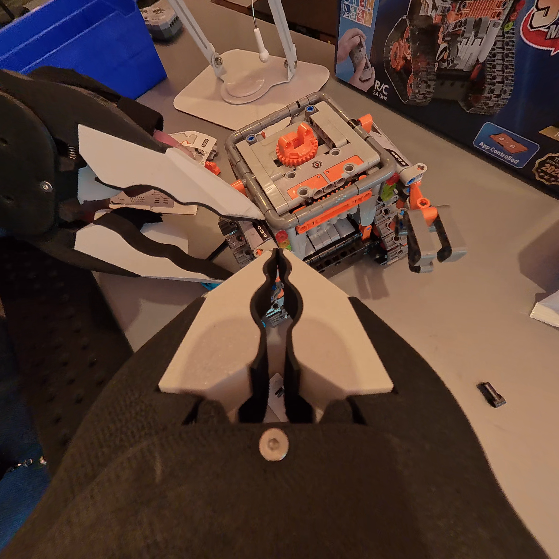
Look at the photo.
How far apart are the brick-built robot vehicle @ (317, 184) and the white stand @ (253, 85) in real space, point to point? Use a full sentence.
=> As the crow flies, the brick-built robot vehicle @ (317, 184) to the white stand @ (253, 85) is 337 mm.
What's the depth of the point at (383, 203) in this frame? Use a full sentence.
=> The depth of the point at (383, 203) is 185 mm.
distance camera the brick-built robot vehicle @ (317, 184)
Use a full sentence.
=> The brick-built robot vehicle @ (317, 184) sits 150 mm from the camera.
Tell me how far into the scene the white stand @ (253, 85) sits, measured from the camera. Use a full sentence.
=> In camera coordinates, the white stand @ (253, 85) has a depth of 376 mm.
